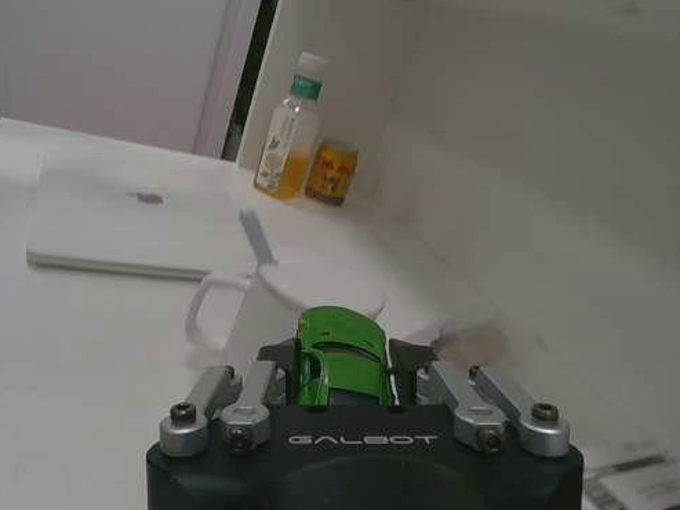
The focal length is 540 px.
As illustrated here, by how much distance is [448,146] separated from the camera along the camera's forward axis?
0.79 m

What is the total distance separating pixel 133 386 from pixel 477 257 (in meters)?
0.49

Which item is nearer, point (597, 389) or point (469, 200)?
point (597, 389)

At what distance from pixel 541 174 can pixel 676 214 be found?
165 millimetres

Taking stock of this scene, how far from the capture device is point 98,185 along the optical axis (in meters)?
0.59

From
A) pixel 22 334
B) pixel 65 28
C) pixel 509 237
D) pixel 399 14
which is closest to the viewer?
pixel 22 334

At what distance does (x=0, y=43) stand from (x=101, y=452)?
240.6 centimetres

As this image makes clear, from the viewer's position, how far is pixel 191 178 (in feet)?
2.35

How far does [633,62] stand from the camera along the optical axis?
545 millimetres

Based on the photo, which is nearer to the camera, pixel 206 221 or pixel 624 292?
pixel 624 292

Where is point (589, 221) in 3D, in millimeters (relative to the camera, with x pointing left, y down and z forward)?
(-260, -36, 572)

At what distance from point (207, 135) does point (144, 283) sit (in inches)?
76.44

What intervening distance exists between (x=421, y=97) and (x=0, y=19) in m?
2.04

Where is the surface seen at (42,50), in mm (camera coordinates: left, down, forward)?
(1225, -842, 2123)

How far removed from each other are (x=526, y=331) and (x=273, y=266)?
37.8 cm

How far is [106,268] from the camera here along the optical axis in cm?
45.8

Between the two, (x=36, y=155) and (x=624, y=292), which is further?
(x=36, y=155)

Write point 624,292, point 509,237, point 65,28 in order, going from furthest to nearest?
1. point 65,28
2. point 509,237
3. point 624,292

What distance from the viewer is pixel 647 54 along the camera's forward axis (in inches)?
20.95

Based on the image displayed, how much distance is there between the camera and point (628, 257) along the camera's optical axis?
531mm

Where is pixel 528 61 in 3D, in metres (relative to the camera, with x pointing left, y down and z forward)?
(-0.234, -0.241, 0.669)

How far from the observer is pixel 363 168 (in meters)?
0.96

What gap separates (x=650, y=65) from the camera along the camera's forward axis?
1.733 feet
